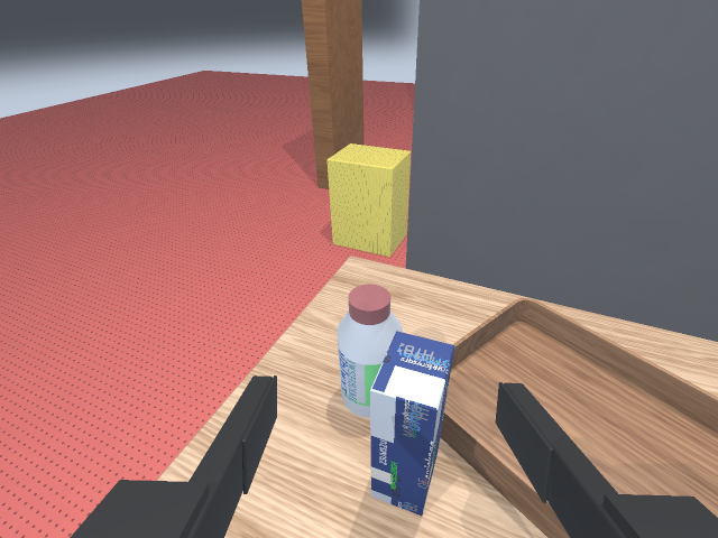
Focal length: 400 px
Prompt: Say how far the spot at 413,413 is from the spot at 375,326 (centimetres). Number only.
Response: 8.3

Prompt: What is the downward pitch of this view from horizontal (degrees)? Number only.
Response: 35

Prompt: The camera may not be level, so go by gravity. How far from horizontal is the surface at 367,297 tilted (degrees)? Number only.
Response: 0

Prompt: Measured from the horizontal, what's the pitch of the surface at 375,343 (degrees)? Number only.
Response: 61

